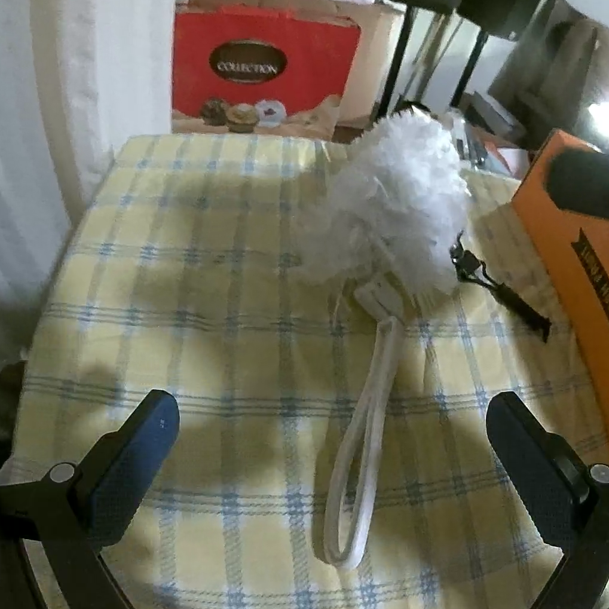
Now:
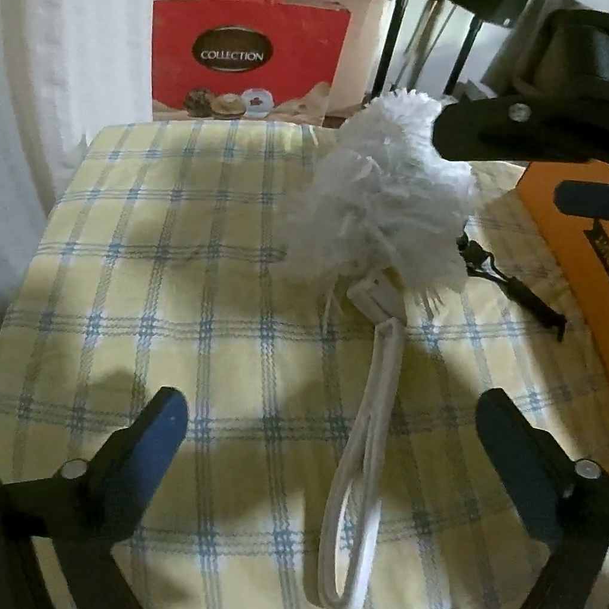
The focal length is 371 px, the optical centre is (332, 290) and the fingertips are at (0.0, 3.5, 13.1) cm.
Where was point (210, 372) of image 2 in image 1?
[235, 359]
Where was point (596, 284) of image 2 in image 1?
[581, 291]
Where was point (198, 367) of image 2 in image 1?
[225, 355]
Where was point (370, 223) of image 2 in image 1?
[375, 235]
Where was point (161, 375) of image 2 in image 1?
[193, 361]
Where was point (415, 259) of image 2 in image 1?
[413, 266]
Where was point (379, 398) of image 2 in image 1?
[379, 385]
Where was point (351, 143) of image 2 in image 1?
[360, 164]
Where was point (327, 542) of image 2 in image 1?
[332, 505]
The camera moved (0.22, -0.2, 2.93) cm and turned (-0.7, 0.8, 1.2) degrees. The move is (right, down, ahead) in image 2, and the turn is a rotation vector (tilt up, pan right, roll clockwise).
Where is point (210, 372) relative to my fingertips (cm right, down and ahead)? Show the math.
Match in image 1: (235, 359)
Lens distortion: too large to triangulate
Estimated depth: about 15.2 cm
Right of the camera: about -5.3 cm
Down from the camera: about 3.6 cm
From the fingertips = (right, down, depth) - fingertips = (-5.3, 3.6, 15.2) - (0.0, 3.5, 13.1) = (-5.3, 0.1, 2.1) cm
Would closing now pinch that exact spot? no
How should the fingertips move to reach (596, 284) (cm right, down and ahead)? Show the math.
Match in image 1: (581, 291)
Lens distortion: too large to triangulate
Estimated depth: about 21.5 cm
Right of the camera: about 18.9 cm
Down from the camera: about -0.4 cm
From the fingertips = (right, down, depth) - fingertips = (18.9, -0.4, 21.5) - (0.0, 3.5, 13.1) = (18.9, -3.9, 8.4) cm
Would closing now pinch that exact spot? no
